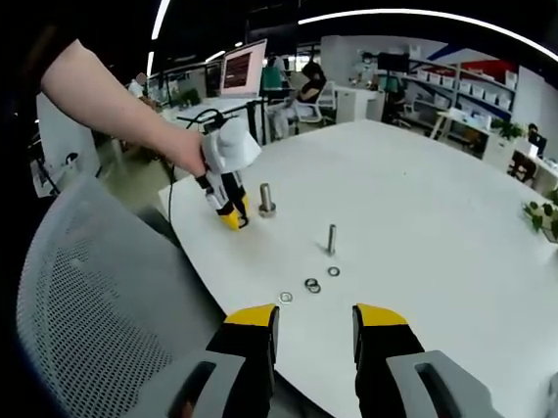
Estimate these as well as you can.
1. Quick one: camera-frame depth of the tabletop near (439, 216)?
0.372 m
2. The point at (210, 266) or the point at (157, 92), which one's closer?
the point at (210, 266)
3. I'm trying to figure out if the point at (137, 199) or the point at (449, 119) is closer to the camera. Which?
the point at (137, 199)
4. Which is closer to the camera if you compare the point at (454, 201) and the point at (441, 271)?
the point at (441, 271)
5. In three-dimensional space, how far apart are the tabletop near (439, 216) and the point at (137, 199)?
2.869 m
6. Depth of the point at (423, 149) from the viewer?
0.723 m
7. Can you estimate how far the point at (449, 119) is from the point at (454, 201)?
4.840 m
